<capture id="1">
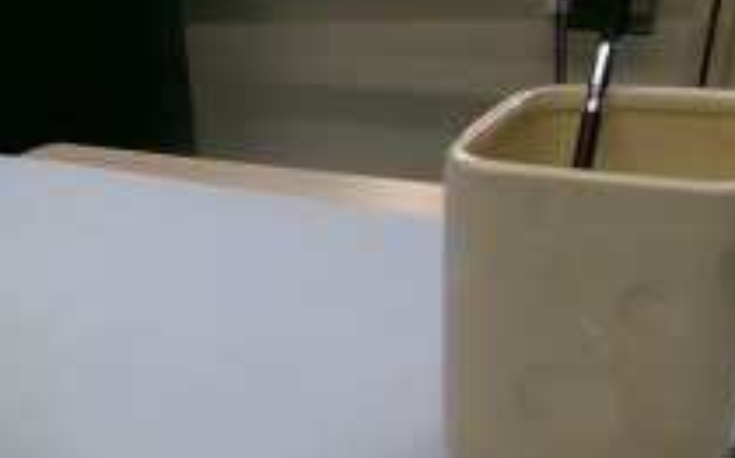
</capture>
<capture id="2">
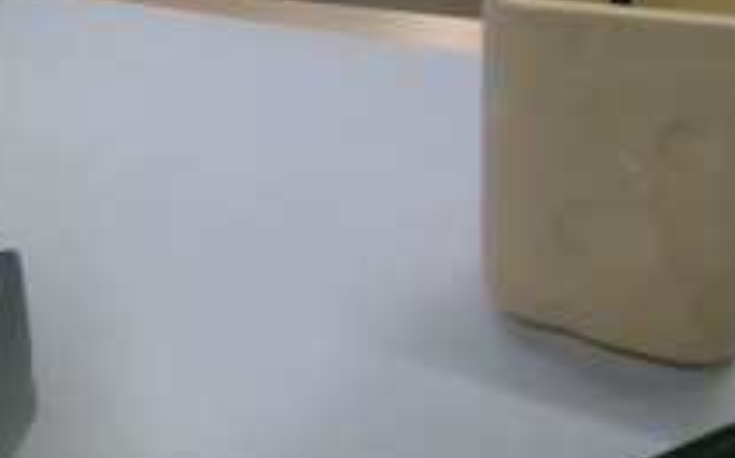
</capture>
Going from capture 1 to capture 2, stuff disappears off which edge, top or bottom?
Top.
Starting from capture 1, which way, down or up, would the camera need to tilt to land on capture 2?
Down.
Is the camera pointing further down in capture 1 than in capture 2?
No.
